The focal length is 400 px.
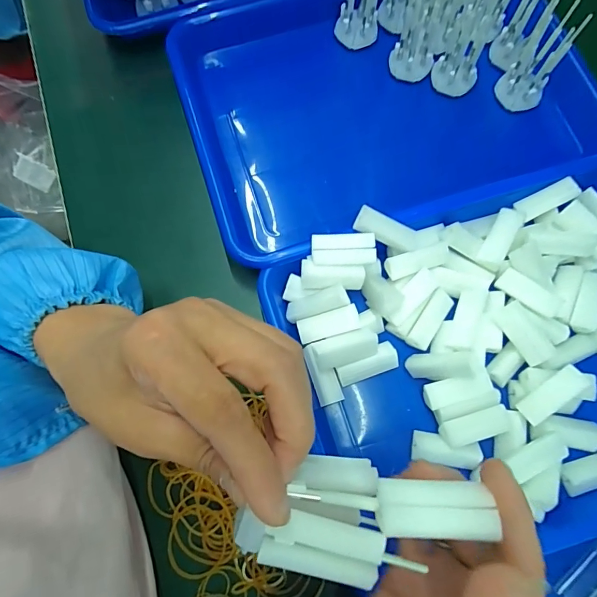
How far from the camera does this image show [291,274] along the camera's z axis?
31.1 cm

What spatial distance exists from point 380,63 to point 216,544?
0.429 meters

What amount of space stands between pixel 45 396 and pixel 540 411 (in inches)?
12.14

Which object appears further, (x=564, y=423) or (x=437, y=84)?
(x=437, y=84)

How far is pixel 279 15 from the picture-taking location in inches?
15.45

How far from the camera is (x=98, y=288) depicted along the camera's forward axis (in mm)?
239

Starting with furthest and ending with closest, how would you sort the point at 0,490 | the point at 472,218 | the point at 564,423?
the point at 472,218
the point at 564,423
the point at 0,490

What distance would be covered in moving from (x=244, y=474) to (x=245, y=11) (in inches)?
15.90

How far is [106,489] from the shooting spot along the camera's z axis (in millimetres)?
230

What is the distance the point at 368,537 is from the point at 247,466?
0.056m

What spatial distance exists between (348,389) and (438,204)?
15.7 cm

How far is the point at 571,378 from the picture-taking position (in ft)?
0.883

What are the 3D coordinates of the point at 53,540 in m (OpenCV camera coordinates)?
(-0.120, 0.119, 0.190)

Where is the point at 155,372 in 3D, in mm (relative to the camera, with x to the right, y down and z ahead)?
(-51, 27, 143)

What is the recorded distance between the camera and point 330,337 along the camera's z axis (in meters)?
0.294

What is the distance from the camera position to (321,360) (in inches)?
11.20

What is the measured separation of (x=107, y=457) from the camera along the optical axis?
242mm

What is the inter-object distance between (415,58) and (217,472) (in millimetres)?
373

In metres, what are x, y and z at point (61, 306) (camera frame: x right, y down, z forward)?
(-0.128, 0.005, 0.220)

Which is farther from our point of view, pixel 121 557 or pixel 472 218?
pixel 472 218

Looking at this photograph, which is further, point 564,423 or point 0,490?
point 564,423

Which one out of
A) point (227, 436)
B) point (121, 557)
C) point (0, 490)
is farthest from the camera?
point (121, 557)

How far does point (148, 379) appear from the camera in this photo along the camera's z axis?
0.476 feet
